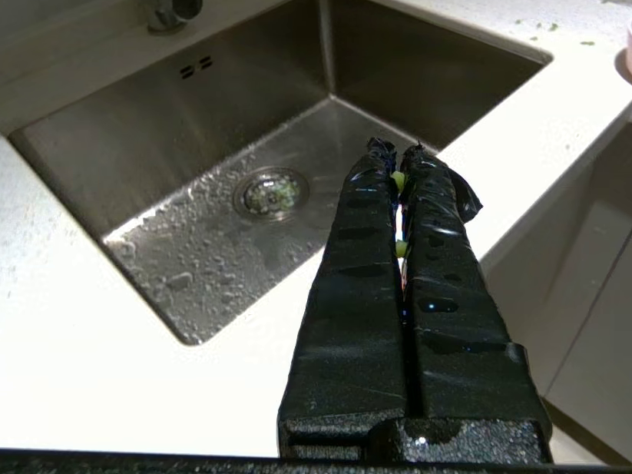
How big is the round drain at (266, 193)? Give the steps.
Actual size ≈ 11.0 cm
Opposite edges: (234, 193), (307, 193)
Apparent size = 307 - 234 = 73 px
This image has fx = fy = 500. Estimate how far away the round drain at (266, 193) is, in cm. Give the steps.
Distance from the camera = focal length * actual size / apparent size = 500 * 11.0 / 73 = 75.3 cm
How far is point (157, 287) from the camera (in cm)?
64.5
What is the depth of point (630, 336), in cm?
74.5
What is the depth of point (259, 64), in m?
0.761
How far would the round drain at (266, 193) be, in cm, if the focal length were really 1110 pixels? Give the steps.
Distance from the camera = focal length * actual size / apparent size = 1110 * 11.0 / 73 = 167.3 cm
